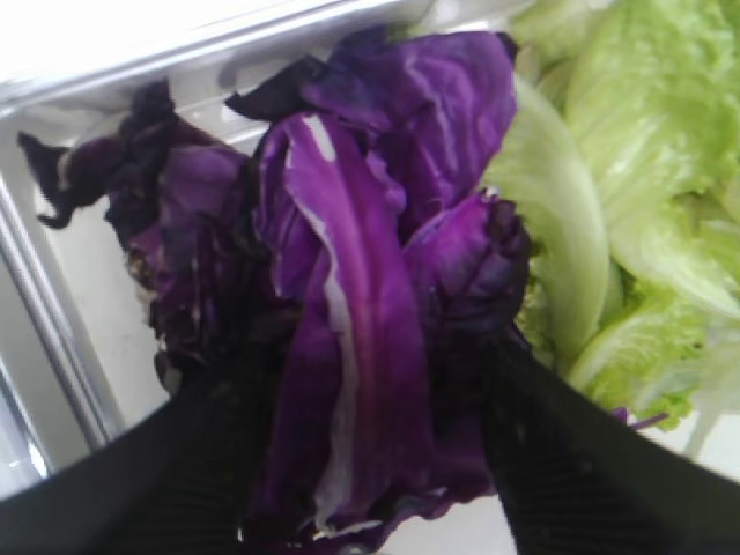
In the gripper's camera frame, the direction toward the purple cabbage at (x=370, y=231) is up.
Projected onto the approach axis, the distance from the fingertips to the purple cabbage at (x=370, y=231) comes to 1.5 centimetres.
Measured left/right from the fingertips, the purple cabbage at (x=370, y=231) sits 0.1 centimetres to the left.
